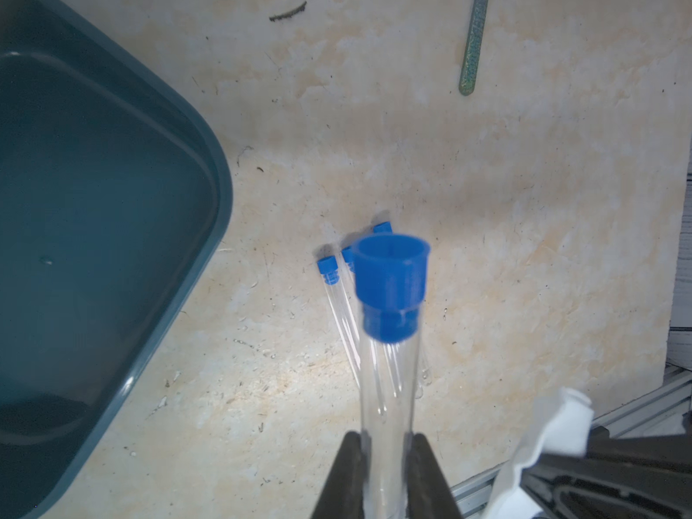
Where along the depth axis is the white wipe at pixel <554, 424>, counting from the camera (centimeters)? Round it. Leave out the unit.
9
distance camera point <34, 113>
(in centimeters) Round it. Leave out the unit.
19
Is point <236, 228> less than 56cm away from where the picture was taken? Reply YES or NO.
YES
